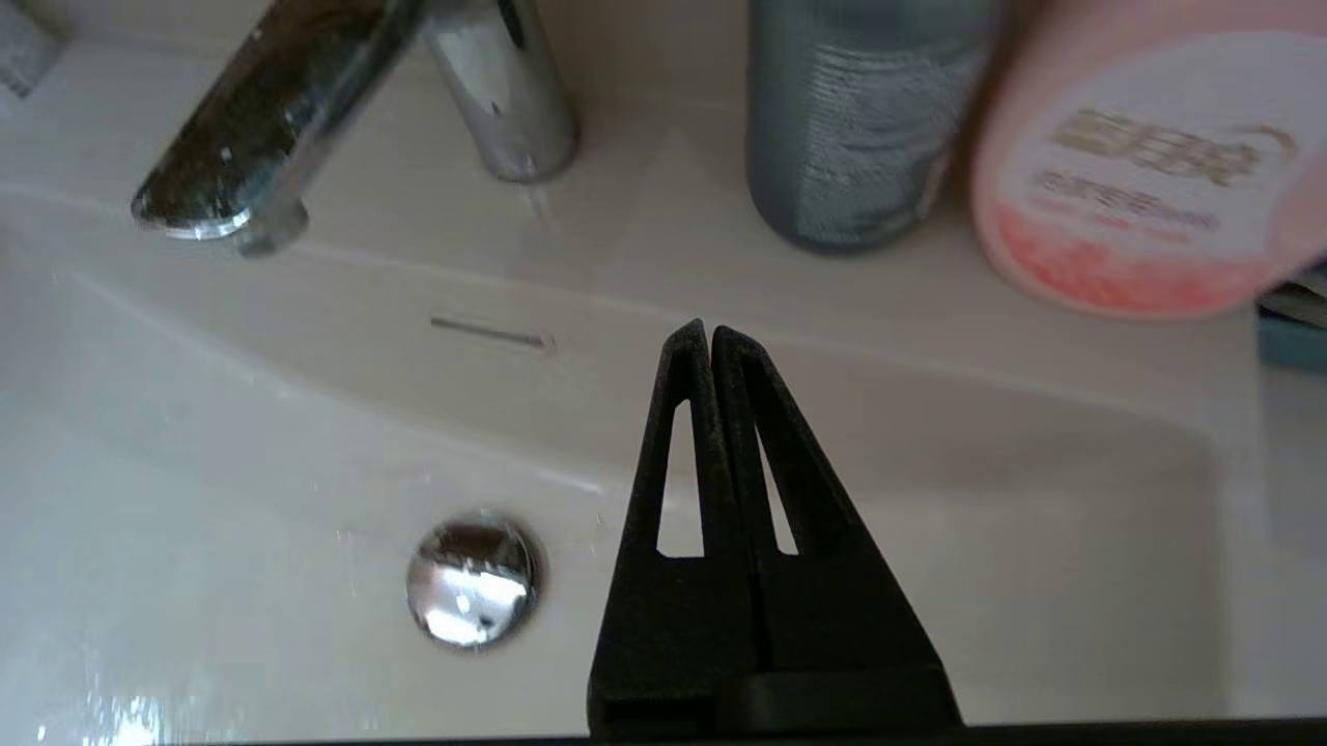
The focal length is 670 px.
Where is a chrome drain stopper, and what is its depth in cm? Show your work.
Position in the image: (474, 580)
Edges: (410, 610), (534, 552)
Size in the image = sqrt((534 - 410)^2 + (610 - 552)^2) = 137 px
Real size ≈ 6.7 cm
Depth = focal length * real size / size in the image = 670 * 6.7 / 137 = 32.8 cm
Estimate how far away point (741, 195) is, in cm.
28.1
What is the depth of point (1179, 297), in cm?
22.0
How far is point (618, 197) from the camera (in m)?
0.288
